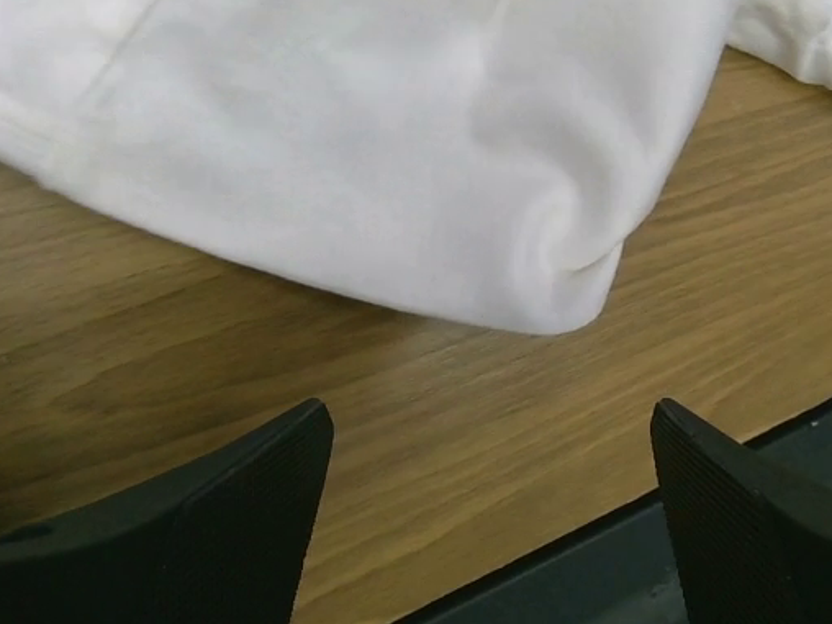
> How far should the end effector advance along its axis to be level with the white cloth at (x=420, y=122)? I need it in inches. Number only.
3.2
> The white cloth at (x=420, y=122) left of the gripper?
yes
